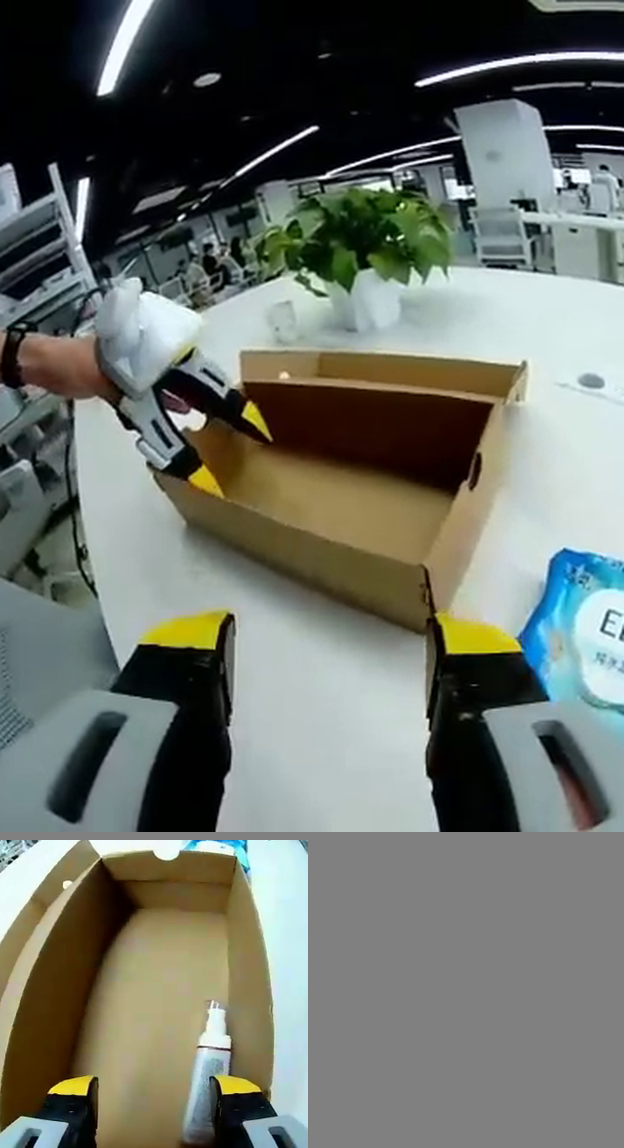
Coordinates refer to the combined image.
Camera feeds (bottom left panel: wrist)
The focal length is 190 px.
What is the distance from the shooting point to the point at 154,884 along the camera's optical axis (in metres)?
0.200

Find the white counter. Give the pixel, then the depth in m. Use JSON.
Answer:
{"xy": [306, 969], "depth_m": 0.182}

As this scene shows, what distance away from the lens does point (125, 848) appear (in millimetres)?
346

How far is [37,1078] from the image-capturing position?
119mm

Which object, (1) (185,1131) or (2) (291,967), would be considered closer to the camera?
(1) (185,1131)

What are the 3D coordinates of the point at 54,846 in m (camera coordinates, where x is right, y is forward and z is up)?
(-0.375, 0.473, 0.551)

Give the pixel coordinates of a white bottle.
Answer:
(206, 1072)

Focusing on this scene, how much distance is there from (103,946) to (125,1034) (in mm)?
108

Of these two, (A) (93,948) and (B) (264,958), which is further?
(A) (93,948)

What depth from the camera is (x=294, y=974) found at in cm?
18.2

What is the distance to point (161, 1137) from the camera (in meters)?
0.135

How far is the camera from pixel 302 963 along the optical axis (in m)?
0.186

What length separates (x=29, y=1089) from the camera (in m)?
0.109

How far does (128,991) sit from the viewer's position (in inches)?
7.70

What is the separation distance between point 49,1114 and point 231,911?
0.781ft

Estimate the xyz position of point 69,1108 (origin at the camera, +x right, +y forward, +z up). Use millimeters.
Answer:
(-38, 68, -51)

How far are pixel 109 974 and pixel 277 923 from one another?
0.236 m

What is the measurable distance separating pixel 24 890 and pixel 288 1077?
24.19 inches

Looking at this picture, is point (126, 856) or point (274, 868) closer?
point (126, 856)
